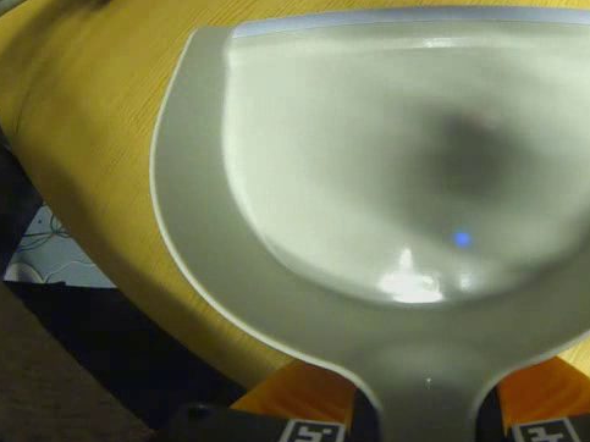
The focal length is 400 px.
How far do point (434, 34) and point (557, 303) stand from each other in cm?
13.3

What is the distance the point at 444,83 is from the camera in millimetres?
144

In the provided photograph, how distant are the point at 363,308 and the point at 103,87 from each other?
0.897 ft

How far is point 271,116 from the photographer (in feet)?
0.558

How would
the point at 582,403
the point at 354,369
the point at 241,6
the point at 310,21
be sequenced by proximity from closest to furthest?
the point at 582,403 → the point at 354,369 → the point at 310,21 → the point at 241,6

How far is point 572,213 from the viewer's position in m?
0.123

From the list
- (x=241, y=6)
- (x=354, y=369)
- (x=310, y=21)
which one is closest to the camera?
(x=354, y=369)

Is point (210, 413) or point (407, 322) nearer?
point (210, 413)

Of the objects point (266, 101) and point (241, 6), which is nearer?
point (266, 101)

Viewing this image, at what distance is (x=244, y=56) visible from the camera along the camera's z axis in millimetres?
174

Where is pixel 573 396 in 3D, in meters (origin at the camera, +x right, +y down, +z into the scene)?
(0.068, 0.060, 0.077)

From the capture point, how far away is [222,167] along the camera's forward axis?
0.174 m

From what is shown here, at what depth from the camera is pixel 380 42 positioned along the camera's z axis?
0.490 ft

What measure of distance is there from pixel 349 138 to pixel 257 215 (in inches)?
2.15

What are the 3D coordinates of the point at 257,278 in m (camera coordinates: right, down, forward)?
(-0.015, 0.025, 0.149)

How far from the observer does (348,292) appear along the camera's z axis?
0.152 m

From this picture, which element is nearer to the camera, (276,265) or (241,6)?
(276,265)

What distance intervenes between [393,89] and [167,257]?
0.169m

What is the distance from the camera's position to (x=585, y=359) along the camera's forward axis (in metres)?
0.148

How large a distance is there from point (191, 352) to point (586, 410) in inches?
8.42

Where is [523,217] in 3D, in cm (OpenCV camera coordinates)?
(8.7, 0.1, 13.2)

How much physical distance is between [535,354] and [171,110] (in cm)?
16.8

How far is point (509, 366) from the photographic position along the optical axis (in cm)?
9.5
